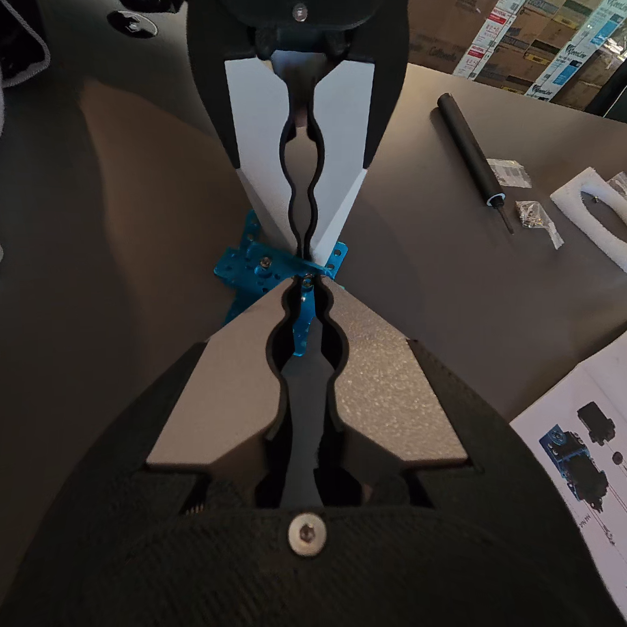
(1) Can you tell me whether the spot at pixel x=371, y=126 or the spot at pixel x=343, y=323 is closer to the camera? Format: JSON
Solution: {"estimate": "spot at pixel x=343, y=323"}
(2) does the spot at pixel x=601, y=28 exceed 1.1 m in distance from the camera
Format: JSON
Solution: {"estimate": true}
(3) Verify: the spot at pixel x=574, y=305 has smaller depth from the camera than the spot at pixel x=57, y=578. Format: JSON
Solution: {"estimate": false}
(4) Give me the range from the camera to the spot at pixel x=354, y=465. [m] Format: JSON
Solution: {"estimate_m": 0.073}
